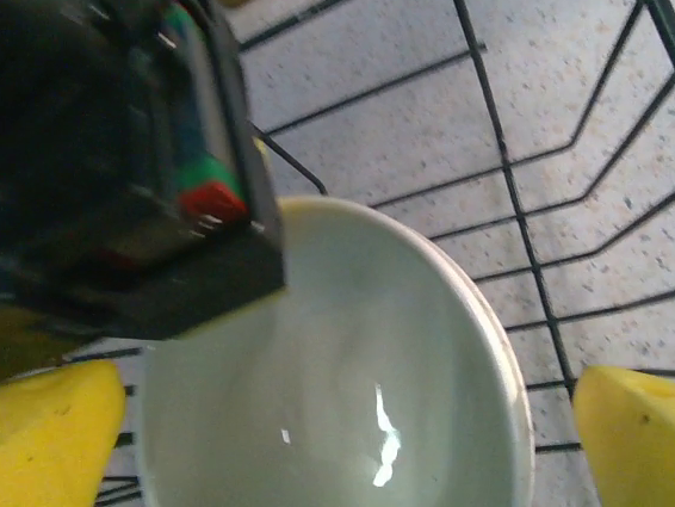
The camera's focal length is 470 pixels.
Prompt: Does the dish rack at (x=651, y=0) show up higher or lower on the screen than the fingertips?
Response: higher

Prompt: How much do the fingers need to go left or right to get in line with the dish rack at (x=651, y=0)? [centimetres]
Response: 7.9 to the right

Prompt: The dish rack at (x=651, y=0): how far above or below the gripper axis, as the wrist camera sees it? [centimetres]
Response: 6.9 up

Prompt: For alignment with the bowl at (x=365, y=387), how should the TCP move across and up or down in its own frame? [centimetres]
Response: 0.6 to the right, 3.5 down

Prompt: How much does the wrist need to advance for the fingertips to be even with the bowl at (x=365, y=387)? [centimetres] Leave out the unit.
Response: 3.3

